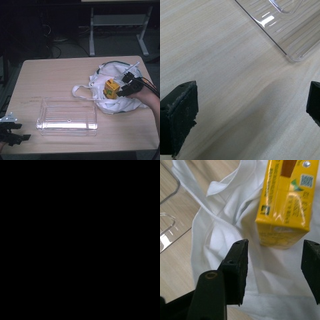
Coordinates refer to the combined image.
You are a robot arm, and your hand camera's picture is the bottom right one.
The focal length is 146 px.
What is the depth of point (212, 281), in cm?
6.3
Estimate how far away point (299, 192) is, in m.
0.107
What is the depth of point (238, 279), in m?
0.072
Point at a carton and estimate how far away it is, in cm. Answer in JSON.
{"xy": [288, 196], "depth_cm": 10.7}
